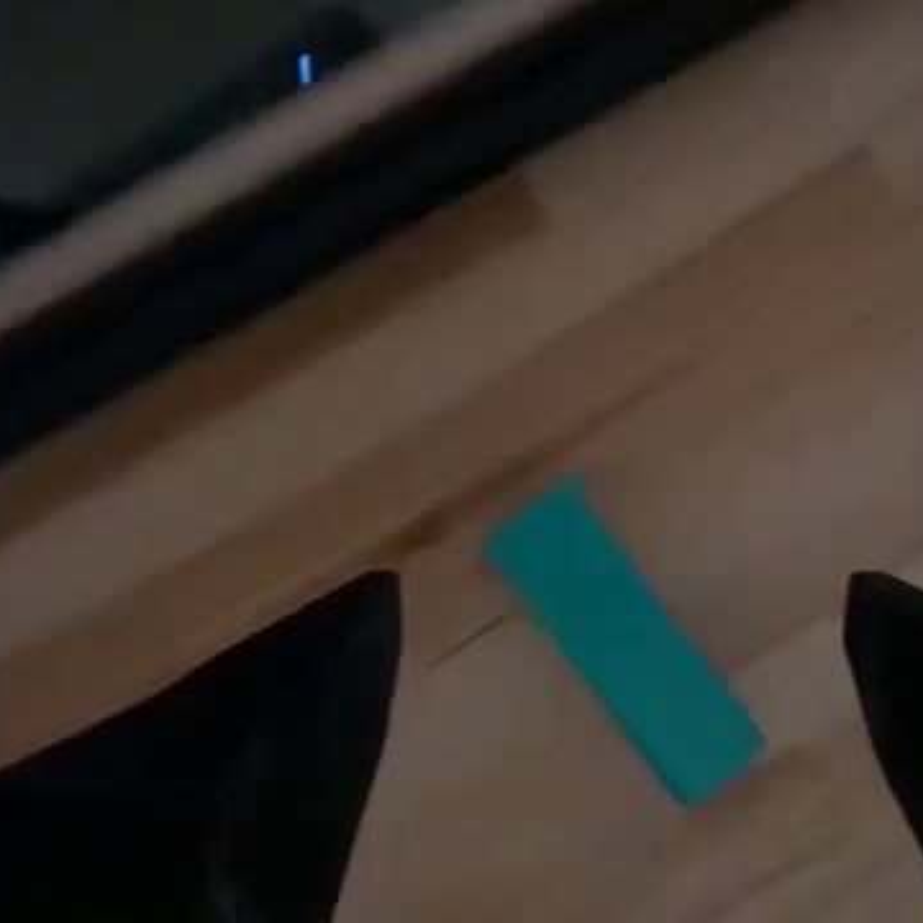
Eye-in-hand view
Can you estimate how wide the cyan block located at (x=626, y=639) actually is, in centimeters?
2.5 centimeters.
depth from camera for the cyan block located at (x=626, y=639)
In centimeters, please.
18.4 centimeters.
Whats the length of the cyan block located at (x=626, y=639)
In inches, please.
3.0 inches.
